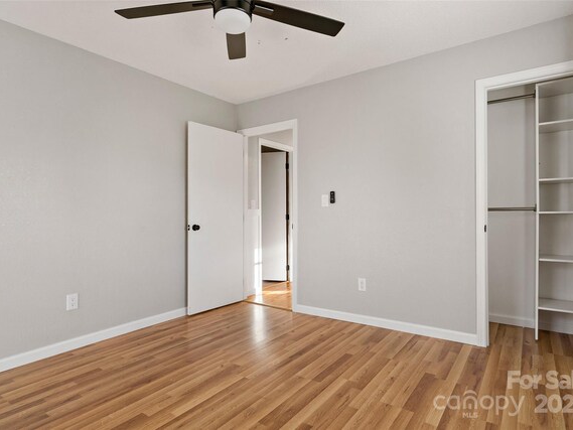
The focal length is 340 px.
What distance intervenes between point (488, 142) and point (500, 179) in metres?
0.40

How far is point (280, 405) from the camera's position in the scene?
2.00 m

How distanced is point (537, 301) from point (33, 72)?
4486 millimetres

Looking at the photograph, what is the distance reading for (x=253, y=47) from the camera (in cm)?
296

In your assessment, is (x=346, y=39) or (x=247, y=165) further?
(x=247, y=165)

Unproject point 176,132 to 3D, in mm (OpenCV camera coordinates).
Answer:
(-1198, -902, 3757)

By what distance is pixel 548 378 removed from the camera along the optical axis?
2267 mm

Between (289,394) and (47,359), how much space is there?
196cm

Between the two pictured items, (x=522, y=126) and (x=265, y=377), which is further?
(x=522, y=126)

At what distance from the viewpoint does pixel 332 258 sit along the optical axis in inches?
145

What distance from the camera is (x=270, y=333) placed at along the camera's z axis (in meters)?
3.19

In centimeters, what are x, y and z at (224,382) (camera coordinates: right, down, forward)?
(-41, 110, 227)

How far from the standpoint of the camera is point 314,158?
381 cm

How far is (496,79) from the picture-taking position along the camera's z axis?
2.77 metres

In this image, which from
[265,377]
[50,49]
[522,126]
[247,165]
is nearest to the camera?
[265,377]

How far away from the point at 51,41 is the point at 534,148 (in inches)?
172

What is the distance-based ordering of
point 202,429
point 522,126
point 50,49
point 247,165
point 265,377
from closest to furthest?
point 202,429, point 265,377, point 50,49, point 522,126, point 247,165

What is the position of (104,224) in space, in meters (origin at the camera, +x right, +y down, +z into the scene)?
(-1.64, 0.08, 3.11)

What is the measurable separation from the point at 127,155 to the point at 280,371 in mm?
2394

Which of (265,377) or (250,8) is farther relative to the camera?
(265,377)

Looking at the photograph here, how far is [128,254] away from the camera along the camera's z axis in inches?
130

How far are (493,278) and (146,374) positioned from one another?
10.9 feet

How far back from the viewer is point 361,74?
3.48m
